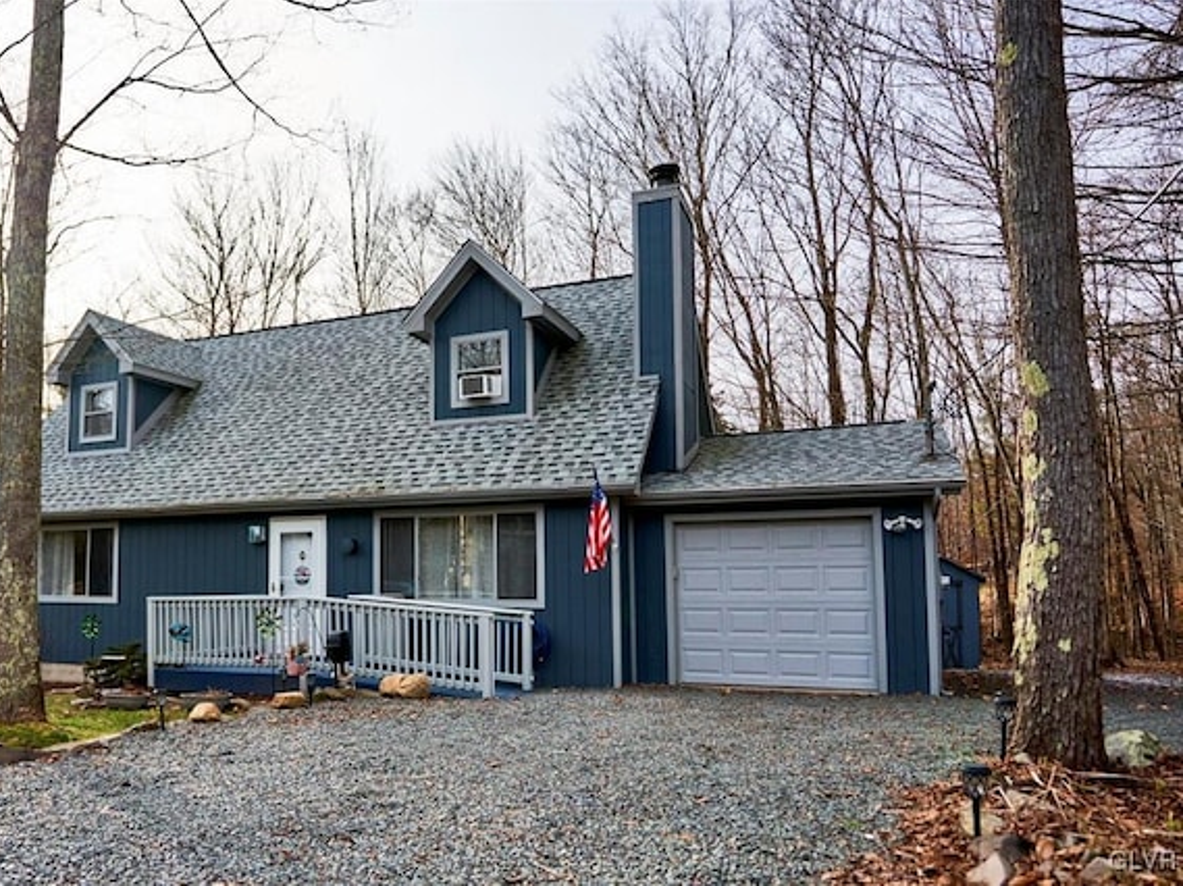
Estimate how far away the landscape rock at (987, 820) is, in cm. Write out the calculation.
Endpoints: (959, 821), (1004, 821)
Real span ~ 19.1 cm
Span in the image = 1004 - 959 = 45 px
Focal length ~ 890 px
Distance = focal length * real span / span in the image = 890 * 19.1 / 45 = 377.8 cm
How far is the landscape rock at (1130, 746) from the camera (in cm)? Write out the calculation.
Endpoints: (1105, 749), (1163, 749)
Real span ~ 29.2 cm
Span in the image = 1163 - 1105 = 58 px
Distance = focal length * real span / span in the image = 890 * 29.2 / 58 = 448.1 cm
